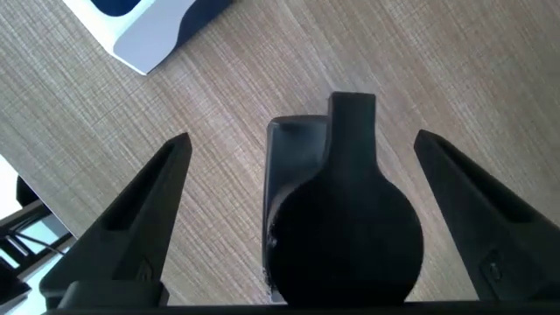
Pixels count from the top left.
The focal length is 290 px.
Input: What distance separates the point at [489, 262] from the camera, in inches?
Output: Around 3.0 inches.
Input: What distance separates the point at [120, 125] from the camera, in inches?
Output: Around 6.9 inches.
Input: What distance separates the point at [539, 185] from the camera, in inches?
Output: Around 7.3 inches.
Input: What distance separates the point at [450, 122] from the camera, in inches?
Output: Around 7.1 inches.
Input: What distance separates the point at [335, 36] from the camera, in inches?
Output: Around 6.9 inches.
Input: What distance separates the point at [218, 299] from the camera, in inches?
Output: Around 7.6 inches.
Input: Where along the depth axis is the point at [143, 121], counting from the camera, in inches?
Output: Around 6.9 inches.
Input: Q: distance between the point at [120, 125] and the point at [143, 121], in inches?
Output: Around 0.6 inches.
